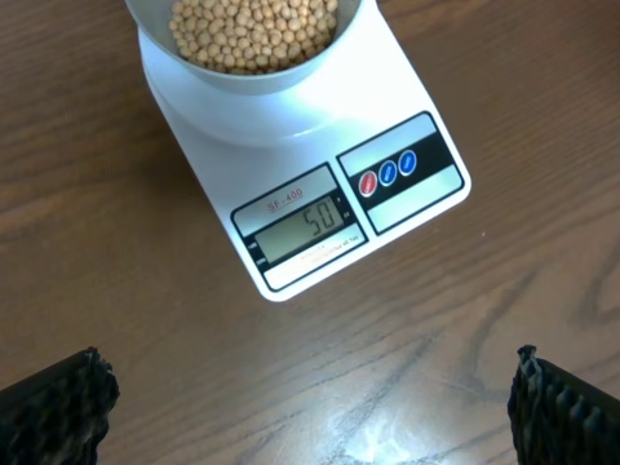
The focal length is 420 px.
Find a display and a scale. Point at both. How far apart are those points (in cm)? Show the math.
Display: at (308, 225), depth ≈ 25.4 cm
Scale: at (326, 160), depth ≈ 25.6 cm
Gap across the image ≈ 4.1 cm
Depth gap = 25.6 − 25.4 = 0.2 cm
Distance = √(gap across the image² + depth gap²) = √(4.1² + 0.2²) = 4.1 cm
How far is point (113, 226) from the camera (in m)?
0.262
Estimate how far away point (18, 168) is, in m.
0.261
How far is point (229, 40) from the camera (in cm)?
22.7
